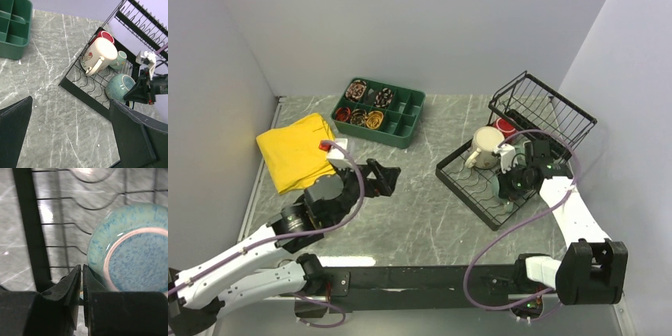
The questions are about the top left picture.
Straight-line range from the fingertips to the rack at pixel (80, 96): 31 cm.
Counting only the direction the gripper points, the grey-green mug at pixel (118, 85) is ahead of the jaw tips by 23 cm.
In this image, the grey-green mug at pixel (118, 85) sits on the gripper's right.
